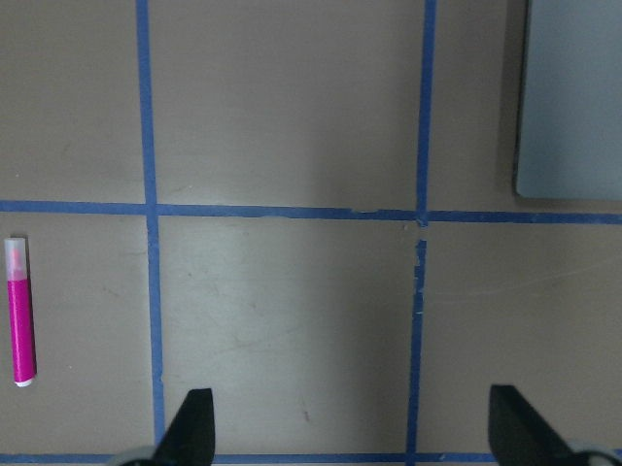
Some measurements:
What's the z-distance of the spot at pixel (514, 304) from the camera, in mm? 424 millimeters
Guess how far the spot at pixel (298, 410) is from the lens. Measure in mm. 431 millimeters
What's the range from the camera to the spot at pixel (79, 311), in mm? 407 millimeters
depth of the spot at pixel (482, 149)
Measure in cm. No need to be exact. 40 centimeters
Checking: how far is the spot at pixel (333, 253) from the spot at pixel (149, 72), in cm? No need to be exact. 22 centimeters
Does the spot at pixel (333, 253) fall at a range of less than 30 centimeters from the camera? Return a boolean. False
